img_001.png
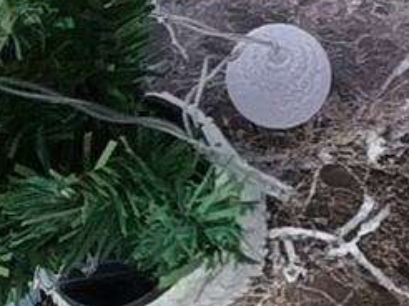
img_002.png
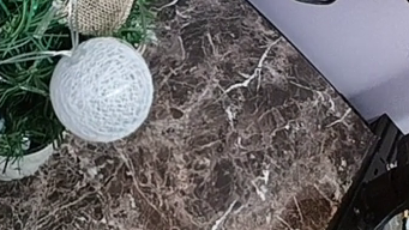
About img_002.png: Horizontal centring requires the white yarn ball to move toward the right.
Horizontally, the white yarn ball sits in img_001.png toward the right.
